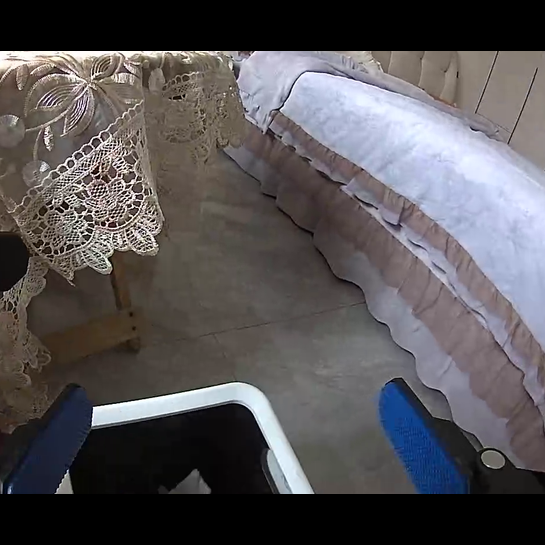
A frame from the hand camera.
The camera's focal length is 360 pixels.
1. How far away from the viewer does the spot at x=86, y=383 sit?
55.4cm
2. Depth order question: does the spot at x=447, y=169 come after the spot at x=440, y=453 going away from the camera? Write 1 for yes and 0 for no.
1
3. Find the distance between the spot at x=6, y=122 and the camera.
17.3cm
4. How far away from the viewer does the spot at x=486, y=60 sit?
234.4cm
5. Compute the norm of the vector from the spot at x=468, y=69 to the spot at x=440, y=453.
330.6cm
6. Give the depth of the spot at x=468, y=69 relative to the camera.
233.1cm
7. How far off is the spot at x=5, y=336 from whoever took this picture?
25.9cm
